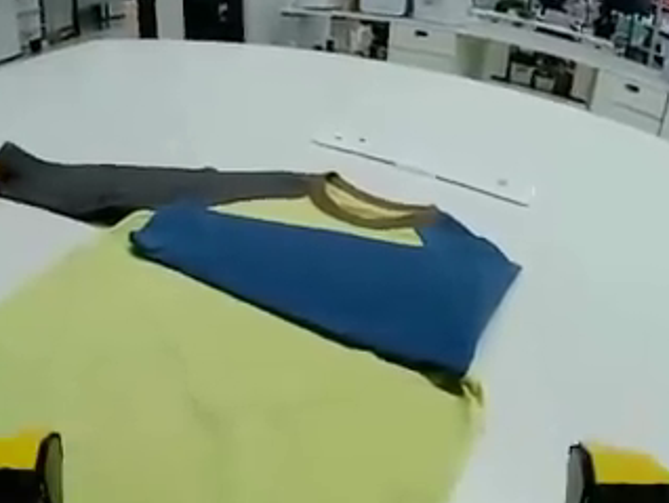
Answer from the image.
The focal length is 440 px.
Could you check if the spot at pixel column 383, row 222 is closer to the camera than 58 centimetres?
yes
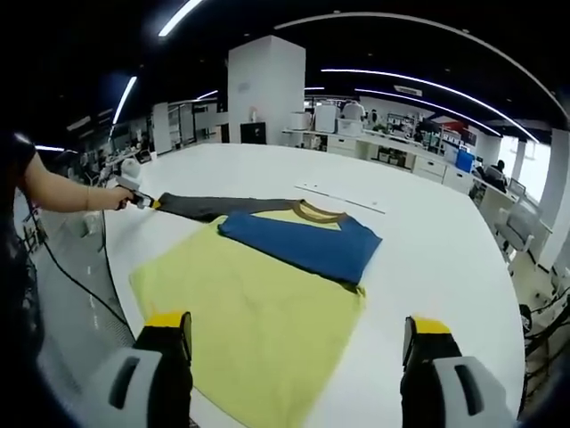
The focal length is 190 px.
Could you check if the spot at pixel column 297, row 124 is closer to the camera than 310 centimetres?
yes
